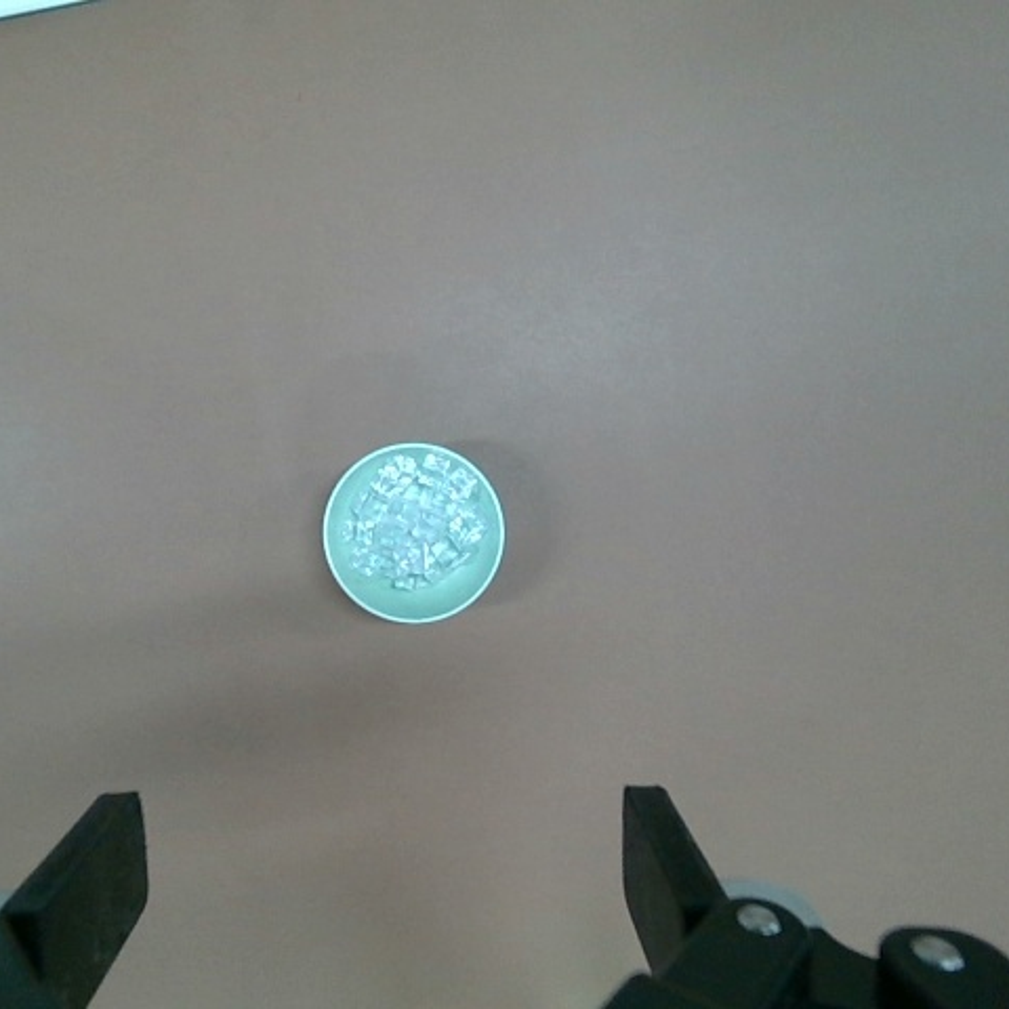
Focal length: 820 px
Question: How wide is the bowl seen at (425, 604), so I know how far to open the claw?
a) 0.029 m
b) 0.136 m
c) 0.013 m
d) 0.062 m
Answer: b

Question: Work out how far the bowl seen at (425, 604) is from the camera's viewpoint.
a) 0.623 m
b) 0.149 m
c) 0.305 m
d) 1.274 m
Answer: a

